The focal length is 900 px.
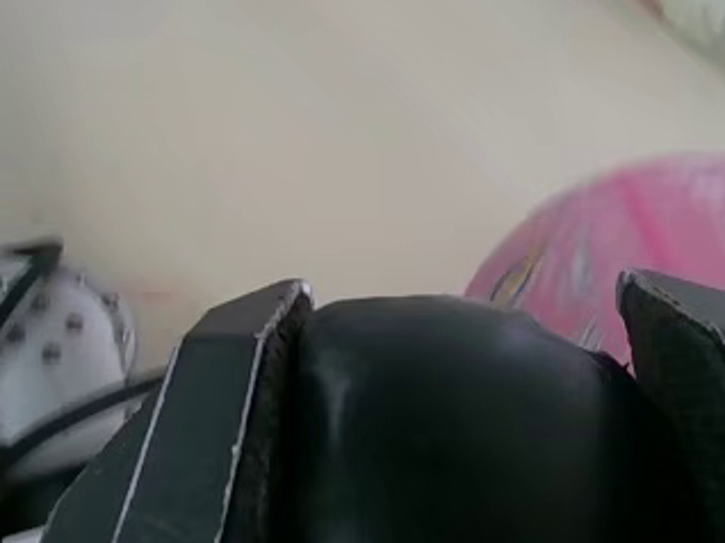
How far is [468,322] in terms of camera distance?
0.287 feet

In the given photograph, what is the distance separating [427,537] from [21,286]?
0.243 meters

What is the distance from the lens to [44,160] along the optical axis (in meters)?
0.491

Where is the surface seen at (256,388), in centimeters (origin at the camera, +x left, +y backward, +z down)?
(0.9, -7.3, 1.0)

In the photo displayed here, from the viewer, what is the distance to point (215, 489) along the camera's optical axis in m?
0.063

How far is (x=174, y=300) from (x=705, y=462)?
37.2cm

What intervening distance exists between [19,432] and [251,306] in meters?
0.198

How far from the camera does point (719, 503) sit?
71 millimetres

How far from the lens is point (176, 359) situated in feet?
0.251

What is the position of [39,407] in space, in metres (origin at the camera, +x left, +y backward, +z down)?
(0.096, -0.266, 0.040)

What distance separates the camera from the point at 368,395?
7.7cm

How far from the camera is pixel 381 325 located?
0.086 metres

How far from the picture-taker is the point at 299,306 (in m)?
0.094

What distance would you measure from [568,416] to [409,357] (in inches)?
0.59

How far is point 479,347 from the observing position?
0.083 metres

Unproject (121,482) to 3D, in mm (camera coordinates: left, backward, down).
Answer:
(17, -65, 15)

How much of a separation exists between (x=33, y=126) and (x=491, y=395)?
19.26 inches
